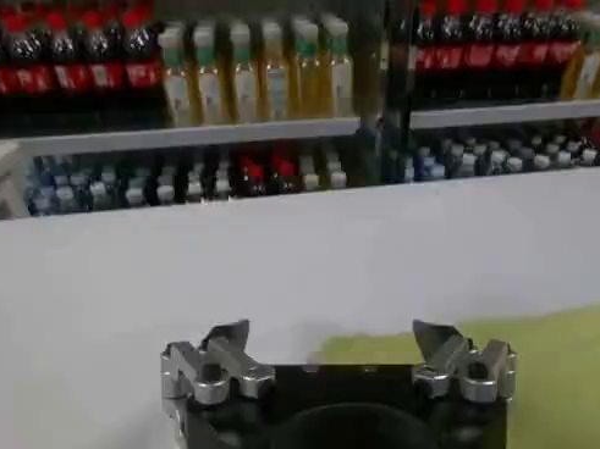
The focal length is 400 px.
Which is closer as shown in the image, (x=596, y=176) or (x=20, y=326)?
(x=20, y=326)

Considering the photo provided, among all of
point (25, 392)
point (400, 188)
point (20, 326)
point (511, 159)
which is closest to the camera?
point (25, 392)

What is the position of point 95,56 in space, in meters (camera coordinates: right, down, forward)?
(-0.419, -0.345, 0.836)

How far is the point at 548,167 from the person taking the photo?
1.09 metres

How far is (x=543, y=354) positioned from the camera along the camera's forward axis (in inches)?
10.04

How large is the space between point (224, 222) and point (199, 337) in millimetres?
157

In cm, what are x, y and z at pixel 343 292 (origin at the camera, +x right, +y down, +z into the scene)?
(3.5, 5.3, 31.5)

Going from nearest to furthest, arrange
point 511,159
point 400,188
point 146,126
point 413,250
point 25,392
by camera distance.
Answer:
point 25,392, point 413,250, point 400,188, point 146,126, point 511,159

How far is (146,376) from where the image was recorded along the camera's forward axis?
0.25 metres

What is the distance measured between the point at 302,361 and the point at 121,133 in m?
0.79

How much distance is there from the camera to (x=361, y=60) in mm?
903

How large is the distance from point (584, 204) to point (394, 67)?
19.98 inches

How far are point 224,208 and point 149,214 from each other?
0.08m

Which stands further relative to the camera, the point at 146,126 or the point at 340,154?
the point at 340,154

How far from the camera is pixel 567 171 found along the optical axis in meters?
0.49

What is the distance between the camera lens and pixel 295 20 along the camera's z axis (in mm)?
970

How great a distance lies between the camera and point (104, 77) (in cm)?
85.3

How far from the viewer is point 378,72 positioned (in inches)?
32.79

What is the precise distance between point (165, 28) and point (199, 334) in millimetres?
854

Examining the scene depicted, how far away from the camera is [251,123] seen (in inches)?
36.64

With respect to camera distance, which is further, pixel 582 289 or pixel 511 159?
pixel 511 159

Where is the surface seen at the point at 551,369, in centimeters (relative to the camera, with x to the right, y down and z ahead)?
(15.7, 9.0, 24.4)

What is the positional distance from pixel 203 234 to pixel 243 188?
0.65m
